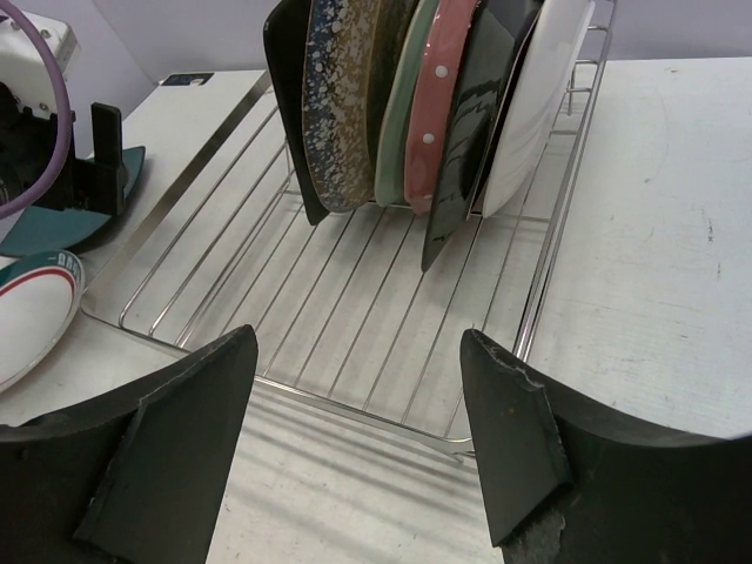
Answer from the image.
If you compare the white plate seen at <559, 32> and the grey speckled seen at <343, 24>, the one nearest the gripper jaws is the grey speckled.
Measured from the fingertips, the dish rack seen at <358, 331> is 9.1 inches away.
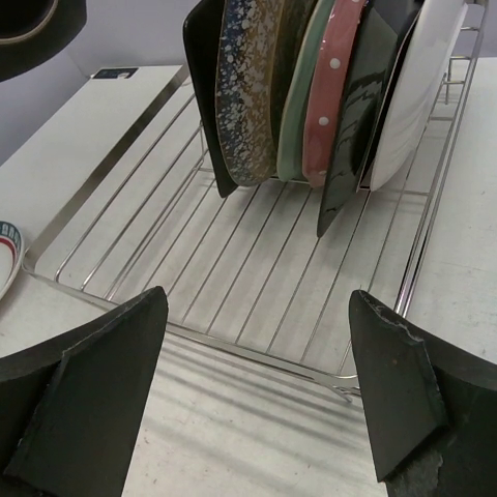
If you compare the grey speckled seen at <246, 54> and the white plate seen at <442, 16>, the one nearest the gripper jaws is the grey speckled.
Measured from the fingertips, the dish rack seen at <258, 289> is 9.6 inches away.
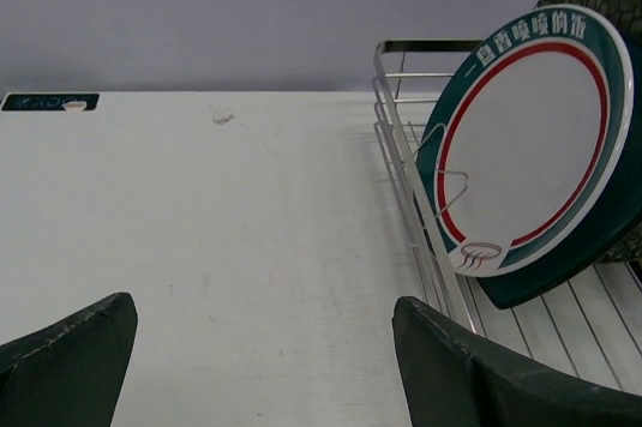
Measured from the fingertips, the dish rack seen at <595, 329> is 15.0 inches away.
